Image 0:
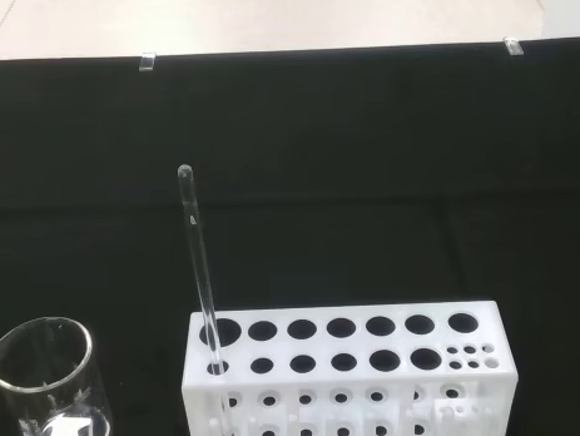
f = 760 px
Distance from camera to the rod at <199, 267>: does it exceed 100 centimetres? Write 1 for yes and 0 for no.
0

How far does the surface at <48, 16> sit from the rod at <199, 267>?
251.7 centimetres

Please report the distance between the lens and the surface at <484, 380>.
51.5 centimetres

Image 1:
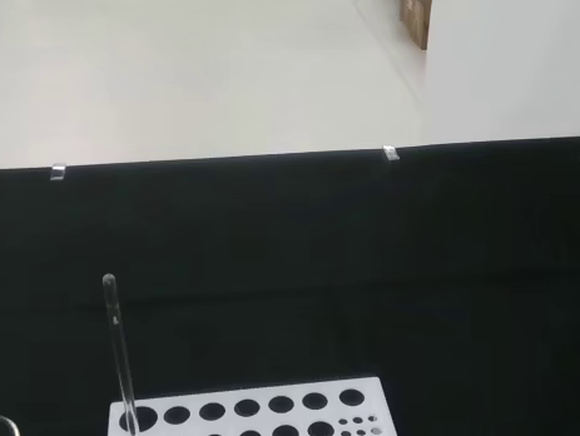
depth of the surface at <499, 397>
76.3 centimetres

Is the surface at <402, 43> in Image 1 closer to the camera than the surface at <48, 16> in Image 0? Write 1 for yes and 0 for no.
0

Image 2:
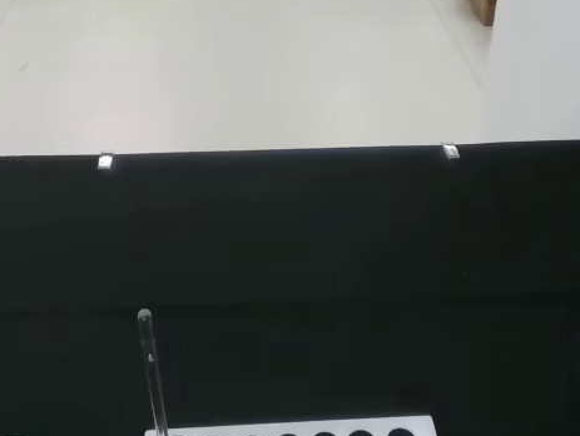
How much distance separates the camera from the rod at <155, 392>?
50.8 centimetres

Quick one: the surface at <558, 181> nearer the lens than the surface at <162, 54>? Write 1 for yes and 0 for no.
1

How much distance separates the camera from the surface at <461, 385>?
75.6 centimetres

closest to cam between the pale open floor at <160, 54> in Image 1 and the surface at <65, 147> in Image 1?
The surface at <65, 147> in Image 1

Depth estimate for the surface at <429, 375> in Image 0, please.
51.3 centimetres

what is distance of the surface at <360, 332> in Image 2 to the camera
81.5 centimetres

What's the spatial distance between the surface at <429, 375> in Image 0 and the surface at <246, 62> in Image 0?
64.5 centimetres

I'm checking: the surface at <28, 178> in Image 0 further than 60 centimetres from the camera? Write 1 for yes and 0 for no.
1

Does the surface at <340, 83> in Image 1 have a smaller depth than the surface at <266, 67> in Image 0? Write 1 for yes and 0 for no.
0

